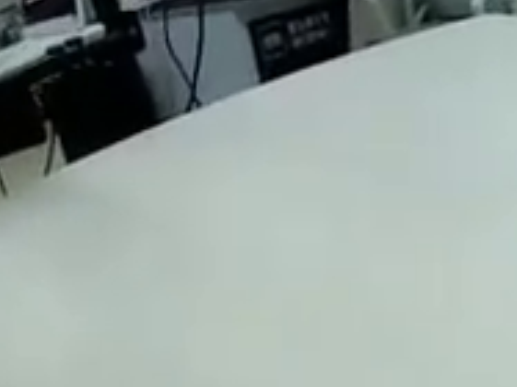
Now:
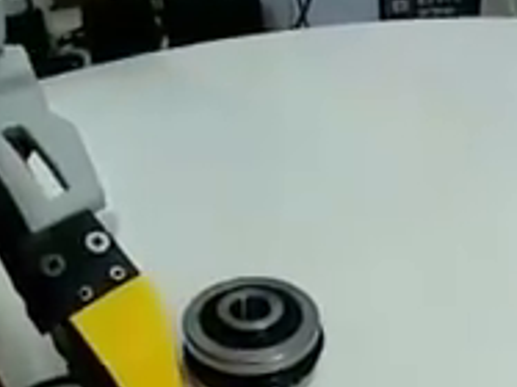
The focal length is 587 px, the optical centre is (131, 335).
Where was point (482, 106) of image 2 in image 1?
[397, 163]
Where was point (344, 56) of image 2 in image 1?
[246, 136]
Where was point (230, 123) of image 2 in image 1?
[157, 248]
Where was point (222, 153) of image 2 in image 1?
[160, 290]
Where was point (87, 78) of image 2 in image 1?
out of view
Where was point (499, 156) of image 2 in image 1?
[430, 223]
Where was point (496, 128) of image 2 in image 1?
[418, 188]
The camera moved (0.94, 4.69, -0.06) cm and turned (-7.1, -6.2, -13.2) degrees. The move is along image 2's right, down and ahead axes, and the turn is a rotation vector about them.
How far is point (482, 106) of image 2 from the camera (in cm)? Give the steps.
In image 1: (397, 163)
Lens distortion: too large to triangulate
Depth by eye ≈ 34.1 cm
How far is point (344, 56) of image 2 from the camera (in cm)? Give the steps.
In image 1: (246, 136)
Lens distortion: too large to triangulate
Depth by eye ≈ 46.2 cm
